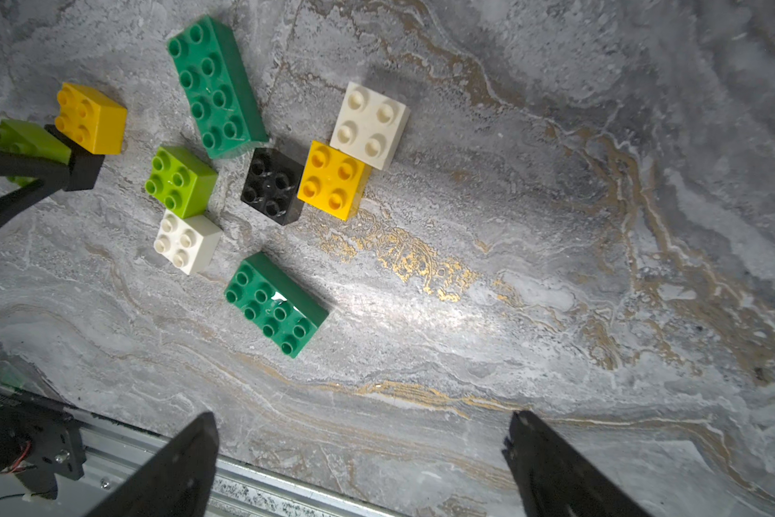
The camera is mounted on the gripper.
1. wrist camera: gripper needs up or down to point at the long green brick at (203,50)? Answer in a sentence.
Shift up, then it points at the long green brick at (203,50).
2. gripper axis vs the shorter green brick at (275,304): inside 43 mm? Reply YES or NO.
NO
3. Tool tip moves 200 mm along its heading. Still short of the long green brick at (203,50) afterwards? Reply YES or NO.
NO
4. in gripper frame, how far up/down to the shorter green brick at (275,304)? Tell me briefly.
Shift 31 mm down.
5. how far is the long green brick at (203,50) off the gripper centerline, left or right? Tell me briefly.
94 mm left, more or less.
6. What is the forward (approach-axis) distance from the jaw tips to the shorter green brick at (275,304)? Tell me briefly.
Around 105 mm to go.
